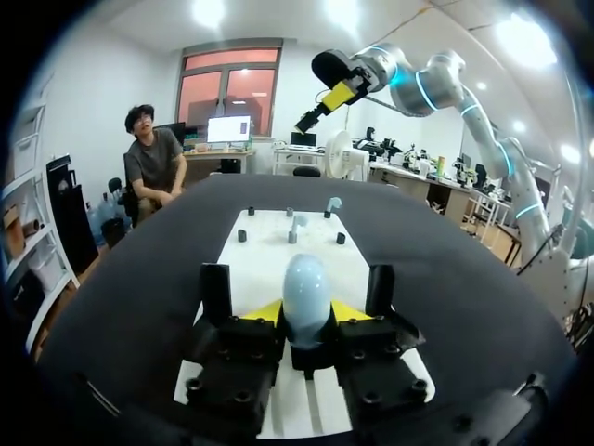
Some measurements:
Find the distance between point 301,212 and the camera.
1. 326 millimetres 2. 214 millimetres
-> 1
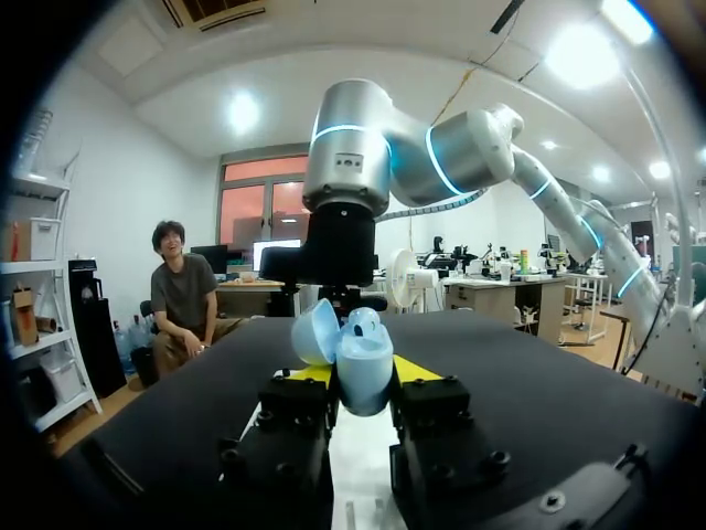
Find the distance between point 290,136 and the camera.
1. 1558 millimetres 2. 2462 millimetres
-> 2
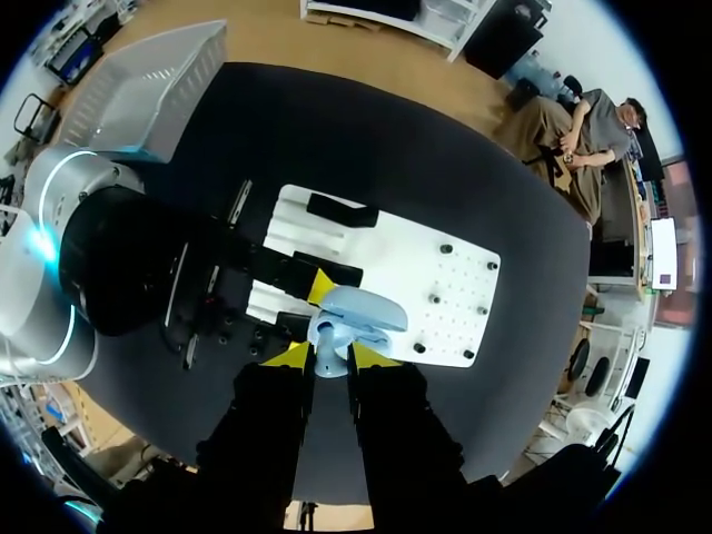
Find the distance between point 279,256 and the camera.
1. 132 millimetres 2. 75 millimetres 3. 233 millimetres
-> 1
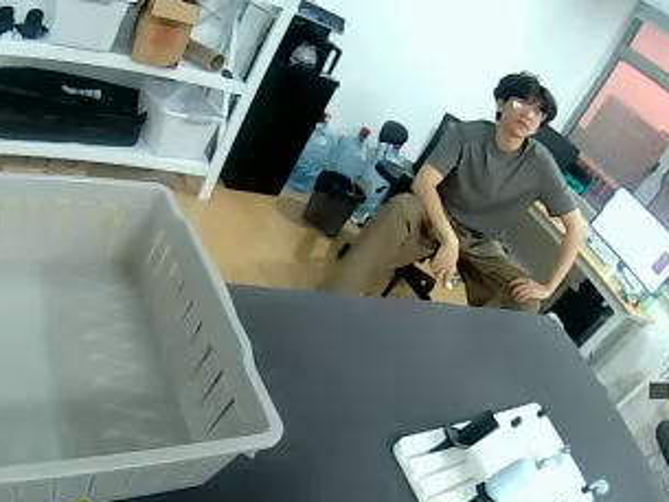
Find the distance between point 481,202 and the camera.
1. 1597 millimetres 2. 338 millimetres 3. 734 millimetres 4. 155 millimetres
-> 1
